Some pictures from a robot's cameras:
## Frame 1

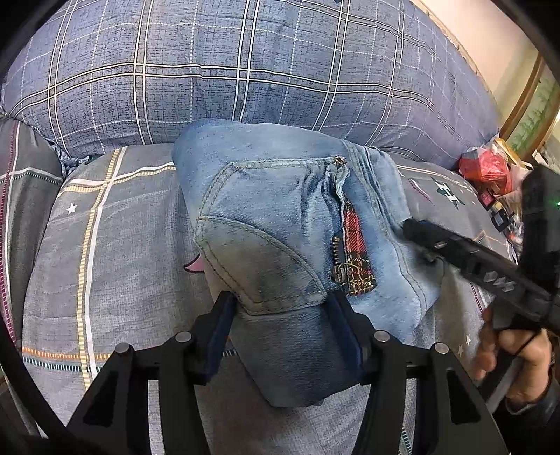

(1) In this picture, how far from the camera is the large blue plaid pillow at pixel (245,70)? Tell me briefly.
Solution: Somewhere near 0.228 m.
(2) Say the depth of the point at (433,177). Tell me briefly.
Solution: I'd say 0.393 m.
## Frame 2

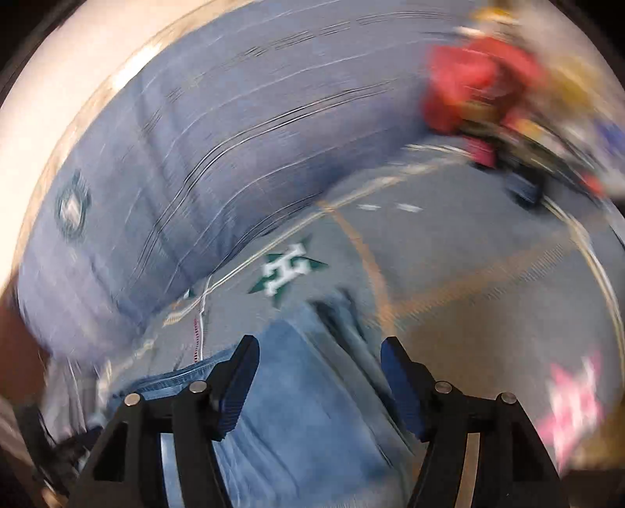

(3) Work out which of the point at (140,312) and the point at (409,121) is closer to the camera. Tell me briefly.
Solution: the point at (409,121)
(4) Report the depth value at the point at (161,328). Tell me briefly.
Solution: Maybe 0.375 m.
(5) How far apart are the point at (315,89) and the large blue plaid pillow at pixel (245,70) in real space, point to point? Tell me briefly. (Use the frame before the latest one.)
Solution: About 0.117 m, straight-line.
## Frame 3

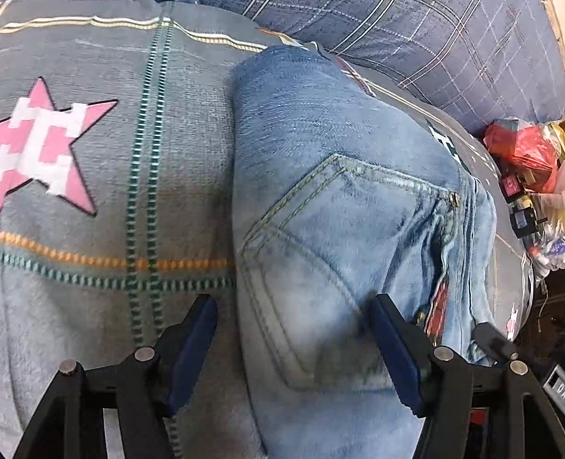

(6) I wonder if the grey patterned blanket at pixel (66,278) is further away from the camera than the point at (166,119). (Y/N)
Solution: N
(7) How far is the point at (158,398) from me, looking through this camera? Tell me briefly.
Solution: Estimated at 0.061 m.
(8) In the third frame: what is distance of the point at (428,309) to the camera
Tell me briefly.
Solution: About 0.122 m.
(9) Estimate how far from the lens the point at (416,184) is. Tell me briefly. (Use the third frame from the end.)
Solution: The point at (416,184) sits about 0.329 m away.
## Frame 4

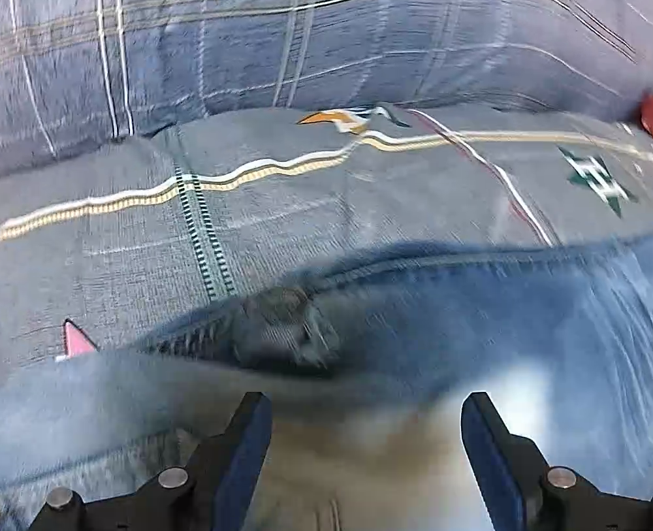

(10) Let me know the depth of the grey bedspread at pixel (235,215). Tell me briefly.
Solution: About 0.235 m from the camera.
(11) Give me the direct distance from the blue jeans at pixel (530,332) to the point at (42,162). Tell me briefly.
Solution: Roughly 0.378 m in a straight line.
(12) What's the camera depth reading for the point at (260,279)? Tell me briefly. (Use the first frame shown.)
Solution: I'd say 0.106 m.
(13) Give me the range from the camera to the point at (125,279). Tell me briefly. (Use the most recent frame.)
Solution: Looks like 0.200 m.
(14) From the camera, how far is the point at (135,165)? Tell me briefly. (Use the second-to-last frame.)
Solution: Around 0.129 m.
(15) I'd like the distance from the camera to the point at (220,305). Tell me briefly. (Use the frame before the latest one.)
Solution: Close to 0.126 m.
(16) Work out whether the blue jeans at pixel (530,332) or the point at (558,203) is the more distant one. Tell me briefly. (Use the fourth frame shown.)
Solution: The point at (558,203) is the more distant one.
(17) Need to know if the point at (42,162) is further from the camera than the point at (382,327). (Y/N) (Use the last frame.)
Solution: Y
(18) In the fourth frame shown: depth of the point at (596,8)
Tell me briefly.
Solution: The point at (596,8) sits about 0.365 m away.
